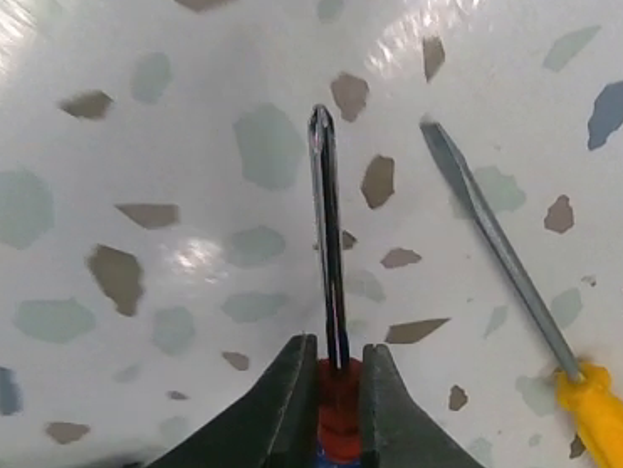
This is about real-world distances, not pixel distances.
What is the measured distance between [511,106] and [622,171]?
1.51 inches

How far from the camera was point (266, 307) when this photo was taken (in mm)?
174

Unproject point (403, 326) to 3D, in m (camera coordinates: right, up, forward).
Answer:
(0.026, -0.026, 0.181)

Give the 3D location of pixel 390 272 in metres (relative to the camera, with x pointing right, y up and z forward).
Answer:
(0.021, -0.010, 0.173)

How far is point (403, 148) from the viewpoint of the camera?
156mm

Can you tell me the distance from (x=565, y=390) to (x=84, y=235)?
0.14 meters

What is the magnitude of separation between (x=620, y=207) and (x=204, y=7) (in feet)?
0.39

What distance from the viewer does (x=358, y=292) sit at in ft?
0.57

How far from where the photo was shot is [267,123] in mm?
151

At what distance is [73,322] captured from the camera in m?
0.17

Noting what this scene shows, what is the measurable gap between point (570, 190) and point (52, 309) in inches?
5.31

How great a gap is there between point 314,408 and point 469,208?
2.64 inches

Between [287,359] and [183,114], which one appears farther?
[183,114]

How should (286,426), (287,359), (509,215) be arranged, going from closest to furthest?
(286,426) < (287,359) < (509,215)

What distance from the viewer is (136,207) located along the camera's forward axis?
0.16 metres

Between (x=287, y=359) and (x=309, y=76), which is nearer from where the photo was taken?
(x=287, y=359)

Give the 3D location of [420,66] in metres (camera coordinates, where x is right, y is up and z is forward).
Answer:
(0.025, 0.038, 0.148)

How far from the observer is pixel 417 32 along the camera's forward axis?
144mm

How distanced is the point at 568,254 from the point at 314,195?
0.07m

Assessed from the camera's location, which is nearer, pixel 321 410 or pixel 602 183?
pixel 321 410

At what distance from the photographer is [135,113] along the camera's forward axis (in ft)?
0.48

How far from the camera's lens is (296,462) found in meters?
0.10

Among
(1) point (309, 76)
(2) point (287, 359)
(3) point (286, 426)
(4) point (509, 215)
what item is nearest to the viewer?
(3) point (286, 426)
